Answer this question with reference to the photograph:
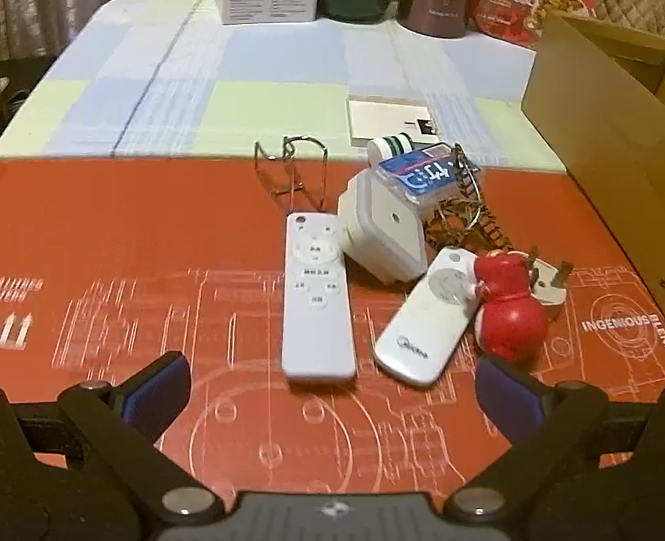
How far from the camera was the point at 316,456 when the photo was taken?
0.808 ft

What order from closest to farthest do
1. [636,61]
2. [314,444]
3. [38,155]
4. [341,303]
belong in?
[314,444] → [341,303] → [38,155] → [636,61]

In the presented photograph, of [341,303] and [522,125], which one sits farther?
[522,125]

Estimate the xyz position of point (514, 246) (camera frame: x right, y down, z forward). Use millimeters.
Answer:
(142, -17, 372)

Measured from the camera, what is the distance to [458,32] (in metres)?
0.651

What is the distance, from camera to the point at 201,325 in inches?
11.64

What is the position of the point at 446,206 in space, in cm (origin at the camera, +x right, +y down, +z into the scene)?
(8.5, -4.7, 36.3)

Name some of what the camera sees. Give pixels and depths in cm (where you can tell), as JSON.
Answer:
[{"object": "wire clip", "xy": [295, 172]}, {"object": "white booklet", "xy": [391, 119], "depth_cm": 47.7}, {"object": "long white remote", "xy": [316, 298], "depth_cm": 29.5}, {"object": "blue-labelled clear case", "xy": [421, 175]}, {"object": "red mat", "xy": [82, 248], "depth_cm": 32.6}, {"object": "beige plug", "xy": [551, 292]}]

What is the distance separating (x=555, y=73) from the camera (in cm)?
44.7

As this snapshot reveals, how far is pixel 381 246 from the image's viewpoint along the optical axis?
299 millimetres

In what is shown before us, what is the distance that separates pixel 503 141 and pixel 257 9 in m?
0.373

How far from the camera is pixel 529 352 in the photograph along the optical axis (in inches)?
10.95

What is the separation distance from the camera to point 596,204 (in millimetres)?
410

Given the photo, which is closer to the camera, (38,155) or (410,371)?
(410,371)

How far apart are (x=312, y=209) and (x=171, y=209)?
108mm

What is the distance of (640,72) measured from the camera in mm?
492

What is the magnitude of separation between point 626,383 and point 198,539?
0.322m

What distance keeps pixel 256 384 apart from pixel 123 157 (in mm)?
249
